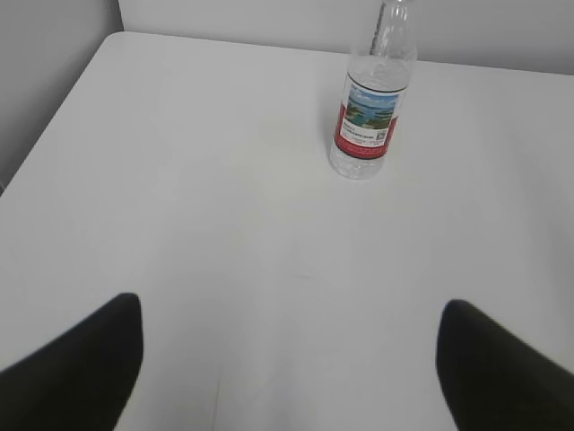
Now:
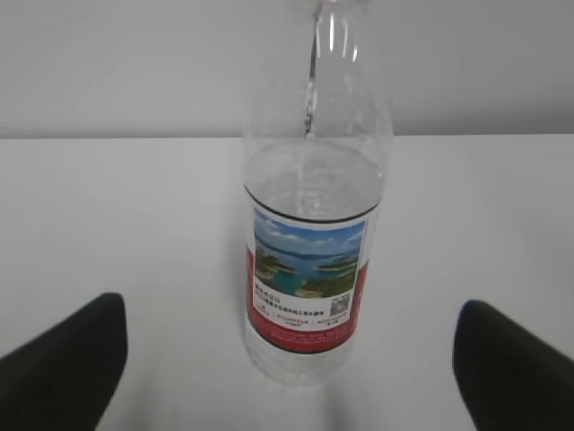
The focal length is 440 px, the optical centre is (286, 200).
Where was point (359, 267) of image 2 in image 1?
[392, 117]
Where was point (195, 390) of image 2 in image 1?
[305, 175]
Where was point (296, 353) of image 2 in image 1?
[357, 158]
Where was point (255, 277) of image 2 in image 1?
[344, 119]
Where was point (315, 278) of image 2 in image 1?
[372, 119]
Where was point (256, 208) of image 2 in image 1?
[352, 84]
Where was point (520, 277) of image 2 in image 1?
[487, 151]
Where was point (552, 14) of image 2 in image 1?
out of view
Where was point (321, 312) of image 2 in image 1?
[372, 137]
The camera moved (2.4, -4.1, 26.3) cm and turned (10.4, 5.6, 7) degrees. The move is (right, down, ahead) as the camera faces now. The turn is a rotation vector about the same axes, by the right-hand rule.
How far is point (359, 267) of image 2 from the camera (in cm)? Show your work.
In image 1: (392, 117)
Lens distortion: small
Corrected for the turn = (392, 117) rotated by (-10.4, -5.6, -7) degrees = (340, 189)
Disparity in y = 189 - 267 = -78 px
Pixels from centre = 189 - 200 = -11 px
Depth = (focal length * move down - pixels from centre * move ahead) / disparity = (440 * (-4.1) - (-11) * 26.3) / (-78) = (-1804 - (-289.3)) / (-78) = -1514.7 / (-78) = 19.4 cm
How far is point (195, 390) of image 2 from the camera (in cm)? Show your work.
In image 1: (305, 175)
Lens distortion: small
Corrected for the turn = (305, 175) rotated by (-10.4, -5.6, -7) degrees = (264, 256)
Disparity in y = 256 - 390 = -134 px
Pixels from centre = 256 - 200 = 56 px
Depth = (focal length * move down - pixels from centre * move ahead) / disparity = (440 * (-4.1) - 56 * 26.3) / (-134) = (-1804 - 1472.8) / (-134) = -3276.8 / (-134) = 24.5 cm
